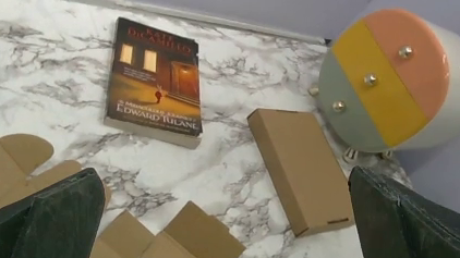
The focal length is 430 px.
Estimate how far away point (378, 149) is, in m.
0.723
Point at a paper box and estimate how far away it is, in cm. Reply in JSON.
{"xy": [310, 182], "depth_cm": 63.8}
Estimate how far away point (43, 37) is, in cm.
55.0
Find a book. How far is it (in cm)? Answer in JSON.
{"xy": [154, 74], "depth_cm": 60.5}
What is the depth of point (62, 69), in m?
0.540
